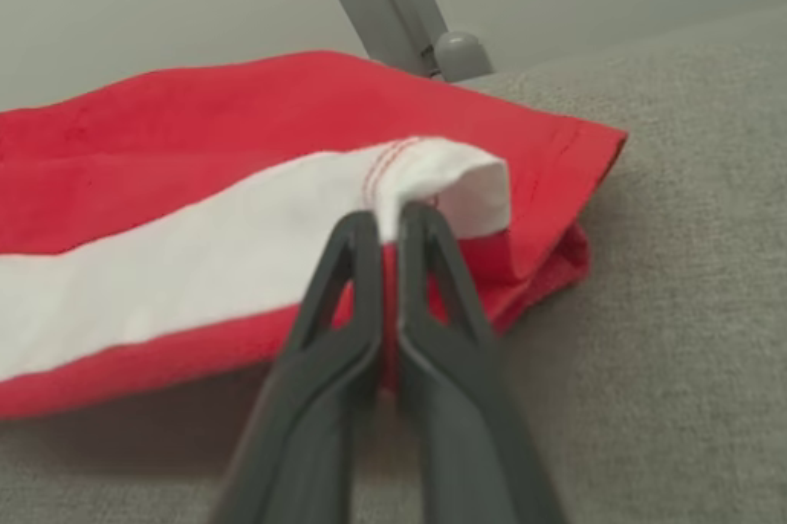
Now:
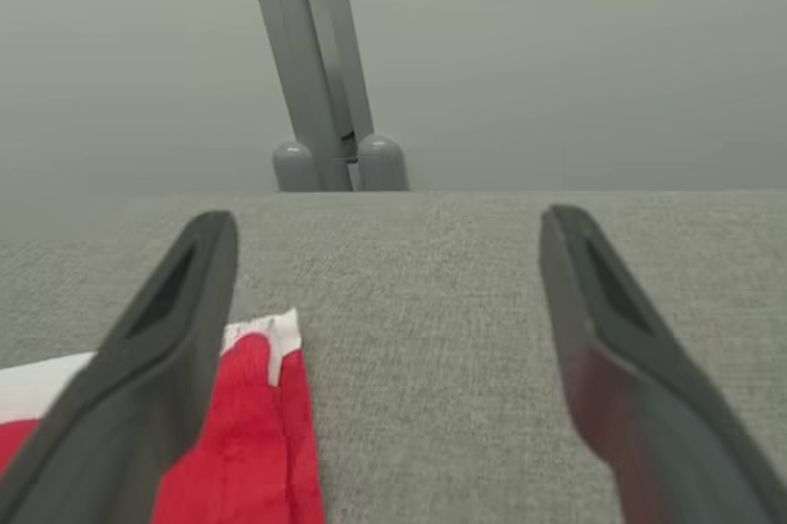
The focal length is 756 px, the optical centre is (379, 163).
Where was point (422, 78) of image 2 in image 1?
out of view
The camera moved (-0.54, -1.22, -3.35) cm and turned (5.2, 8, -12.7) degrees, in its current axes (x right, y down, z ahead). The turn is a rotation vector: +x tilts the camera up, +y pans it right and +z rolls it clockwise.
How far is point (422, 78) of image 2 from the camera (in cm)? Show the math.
Same point in image 1: out of view, so can't triangulate
Estimated depth ≈ 61.5 cm
